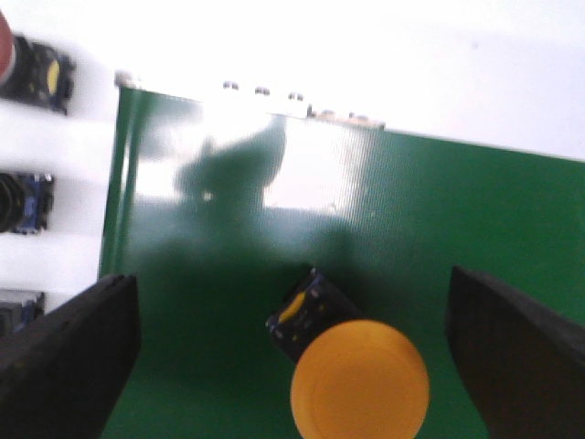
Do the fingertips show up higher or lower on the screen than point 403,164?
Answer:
lower
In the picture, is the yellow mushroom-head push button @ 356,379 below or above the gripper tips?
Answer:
below
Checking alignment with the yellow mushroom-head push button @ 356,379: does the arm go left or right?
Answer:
right
